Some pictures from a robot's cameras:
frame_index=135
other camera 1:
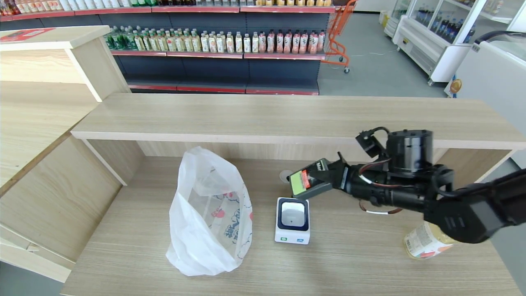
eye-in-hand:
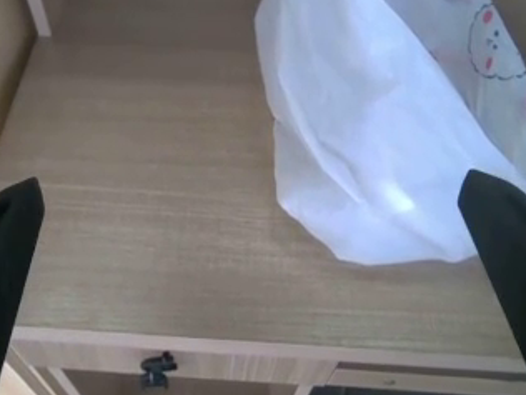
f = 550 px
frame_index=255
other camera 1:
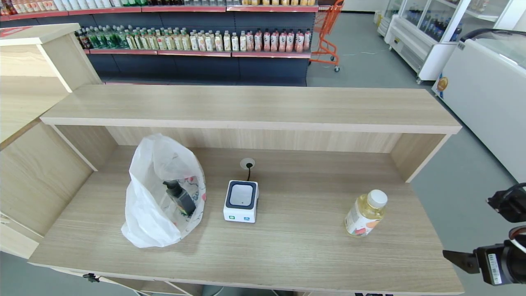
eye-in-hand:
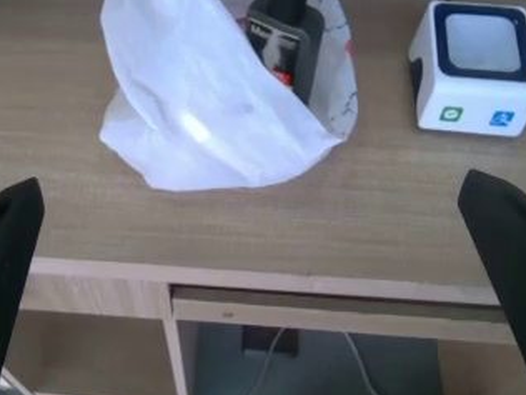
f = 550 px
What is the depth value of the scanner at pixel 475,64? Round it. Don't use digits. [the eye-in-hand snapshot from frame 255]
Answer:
Fifty centimetres.
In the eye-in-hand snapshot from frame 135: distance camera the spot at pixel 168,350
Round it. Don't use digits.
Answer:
Forty-one centimetres.
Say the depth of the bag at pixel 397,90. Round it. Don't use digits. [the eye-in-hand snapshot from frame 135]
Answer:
Thirty-nine centimetres.
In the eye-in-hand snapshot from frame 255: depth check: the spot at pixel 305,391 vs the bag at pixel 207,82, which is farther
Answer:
The spot at pixel 305,391.
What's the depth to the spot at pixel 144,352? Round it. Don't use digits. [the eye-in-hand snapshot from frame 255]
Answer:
Ninety-five centimetres.
